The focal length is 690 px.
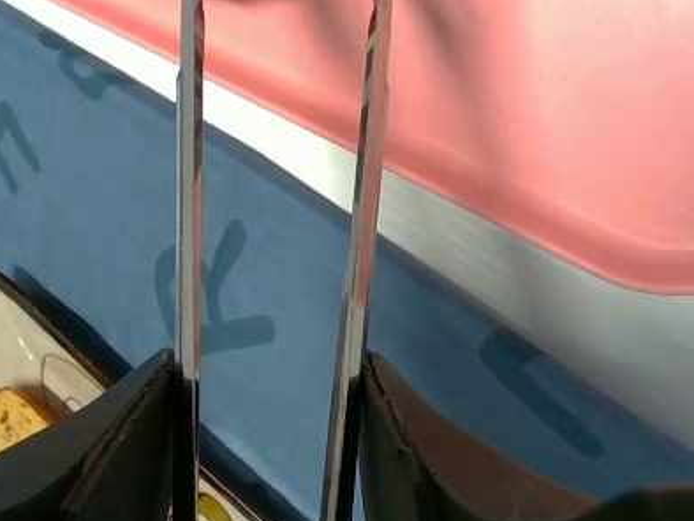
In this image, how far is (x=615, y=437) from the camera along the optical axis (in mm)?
188

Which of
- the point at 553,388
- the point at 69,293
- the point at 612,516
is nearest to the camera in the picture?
the point at 612,516

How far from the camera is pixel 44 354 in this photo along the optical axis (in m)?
0.31

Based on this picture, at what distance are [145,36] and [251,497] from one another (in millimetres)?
175

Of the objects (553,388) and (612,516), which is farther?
(553,388)

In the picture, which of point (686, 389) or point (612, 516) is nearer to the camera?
point (612, 516)

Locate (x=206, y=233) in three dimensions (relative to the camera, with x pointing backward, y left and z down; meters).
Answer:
(-0.254, 0.052, -0.010)

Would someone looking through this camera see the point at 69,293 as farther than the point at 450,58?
Yes

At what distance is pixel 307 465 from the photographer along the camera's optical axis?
9.96 inches

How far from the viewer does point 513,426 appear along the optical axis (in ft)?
0.67

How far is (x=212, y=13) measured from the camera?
232 millimetres

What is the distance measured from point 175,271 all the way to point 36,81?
0.352 ft

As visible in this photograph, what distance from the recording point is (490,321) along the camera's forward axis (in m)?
0.20

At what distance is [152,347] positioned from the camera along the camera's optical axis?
0.937ft

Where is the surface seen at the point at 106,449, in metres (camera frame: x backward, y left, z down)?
(-0.088, 0.032, 0.025)

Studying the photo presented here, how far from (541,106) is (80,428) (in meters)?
0.14

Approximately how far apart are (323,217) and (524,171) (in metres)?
0.07

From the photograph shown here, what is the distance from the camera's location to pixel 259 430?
26.2 cm

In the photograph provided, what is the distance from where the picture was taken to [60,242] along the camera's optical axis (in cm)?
30.5

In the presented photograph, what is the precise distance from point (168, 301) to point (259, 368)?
0.164ft

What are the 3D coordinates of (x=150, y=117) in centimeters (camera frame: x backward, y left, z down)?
(-25.7, 7.4, -5.4)

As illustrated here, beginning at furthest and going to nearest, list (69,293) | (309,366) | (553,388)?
(69,293) > (309,366) > (553,388)

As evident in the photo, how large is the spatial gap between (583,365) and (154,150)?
169mm
